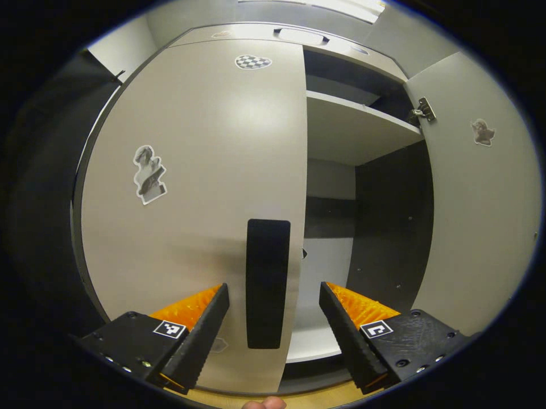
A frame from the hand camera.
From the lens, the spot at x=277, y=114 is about 0.163 metres away.
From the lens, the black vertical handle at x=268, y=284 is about 0.121 metres away.
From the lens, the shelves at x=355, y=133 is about 0.282 metres away.
